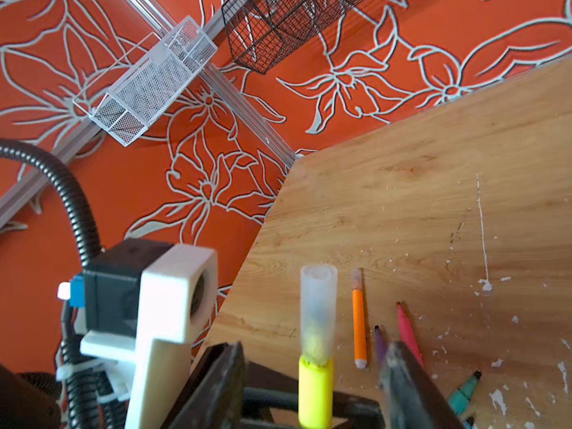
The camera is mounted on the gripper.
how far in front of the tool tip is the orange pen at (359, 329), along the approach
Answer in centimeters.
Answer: 23.0
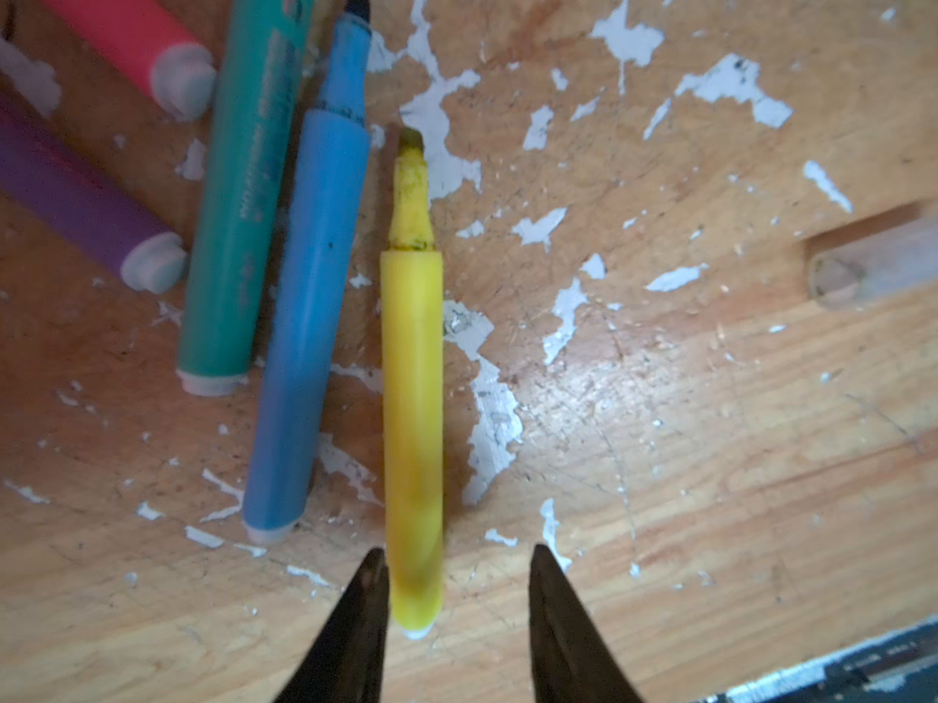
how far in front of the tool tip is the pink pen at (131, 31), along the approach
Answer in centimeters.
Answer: 3.8
